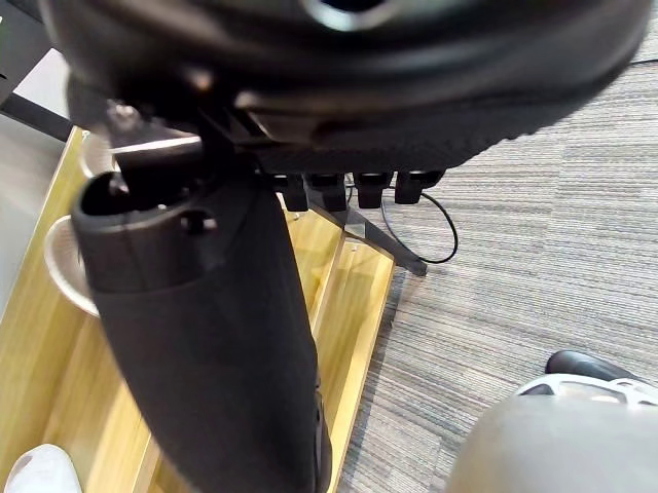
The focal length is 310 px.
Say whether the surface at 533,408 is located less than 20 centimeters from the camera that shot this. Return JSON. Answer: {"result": true}
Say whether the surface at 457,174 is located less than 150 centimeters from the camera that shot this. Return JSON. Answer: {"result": true}
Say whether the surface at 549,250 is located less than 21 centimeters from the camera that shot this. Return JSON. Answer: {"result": false}
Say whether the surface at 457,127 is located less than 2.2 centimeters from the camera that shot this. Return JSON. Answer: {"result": false}
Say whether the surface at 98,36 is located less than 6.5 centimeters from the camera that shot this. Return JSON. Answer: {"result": true}
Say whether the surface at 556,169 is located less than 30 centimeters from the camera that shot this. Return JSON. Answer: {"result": false}
